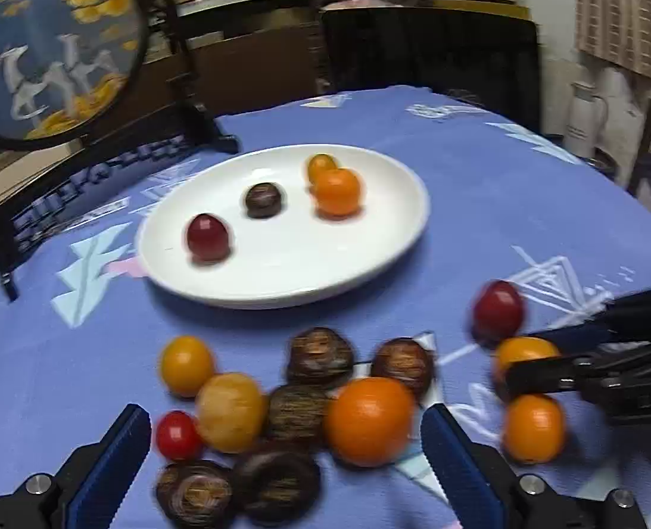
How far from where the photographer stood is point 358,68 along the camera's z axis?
1.124 m

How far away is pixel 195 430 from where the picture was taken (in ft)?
0.555

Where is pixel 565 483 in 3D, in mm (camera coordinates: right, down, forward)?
(135, 110, 139)

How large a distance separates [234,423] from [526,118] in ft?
5.638

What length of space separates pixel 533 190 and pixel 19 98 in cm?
62.1

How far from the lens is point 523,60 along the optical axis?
122.0 centimetres

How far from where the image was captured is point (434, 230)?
31.7 cm

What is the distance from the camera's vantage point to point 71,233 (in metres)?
0.402

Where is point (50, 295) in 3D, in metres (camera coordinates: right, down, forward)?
(-0.291, 0.024, 0.310)

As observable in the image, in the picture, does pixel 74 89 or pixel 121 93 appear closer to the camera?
pixel 74 89

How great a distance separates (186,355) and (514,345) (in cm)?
19.0

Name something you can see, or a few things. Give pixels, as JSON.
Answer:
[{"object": "plate", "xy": [183, 277]}]

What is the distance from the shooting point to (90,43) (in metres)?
0.349

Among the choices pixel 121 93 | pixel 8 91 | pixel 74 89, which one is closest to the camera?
pixel 8 91

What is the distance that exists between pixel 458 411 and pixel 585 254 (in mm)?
210

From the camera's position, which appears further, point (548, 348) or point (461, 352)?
point (461, 352)

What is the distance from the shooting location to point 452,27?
1090mm

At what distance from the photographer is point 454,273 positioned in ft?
0.896
